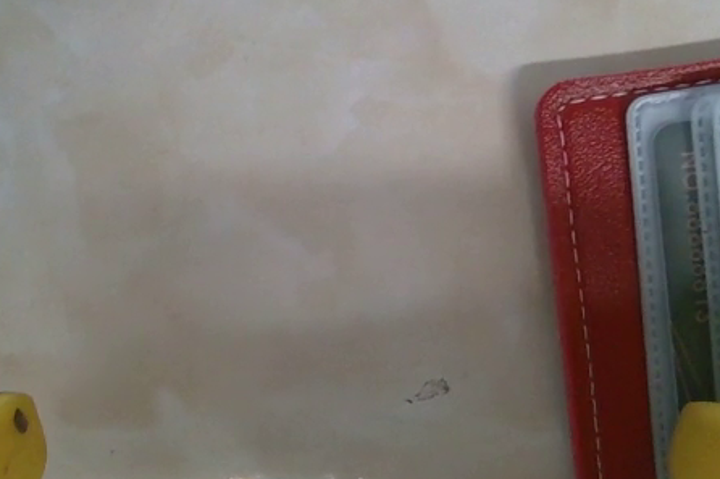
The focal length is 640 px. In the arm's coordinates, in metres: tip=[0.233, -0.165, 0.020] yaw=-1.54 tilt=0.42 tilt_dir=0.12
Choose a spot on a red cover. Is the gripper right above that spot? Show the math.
Red cover: at (580, 116)
Going straight down, the gripper lands at: (360, 404)
Error right in the picture ≈ 0.033 m
Error up in the picture ≈ 0.047 m
Picture right, in the arm's axes = (cos(yaw), sin(yaw)) = (cos(-1.54), sin(-1.54)) = (0.031, -1.000)
Picture up, in the arm's axes = (-sin(yaw), cos(yaw)) = (1.000, 0.031)
Move = error right * picture right + error up * picture up = 0.033 * (0.031, -1.000) + 0.047 * (1.000, 0.031) = (0.048, -0.032) m
Goal = tip + move = (0.233, -0.165) + (0.048, -0.032) = (0.281, -0.197) m
Length of the move = sqrt(0.048^2 + (-0.032)^2) = 0.058 m
Lined up (within 0.02 m)? 0.058 >= 0.02, so no
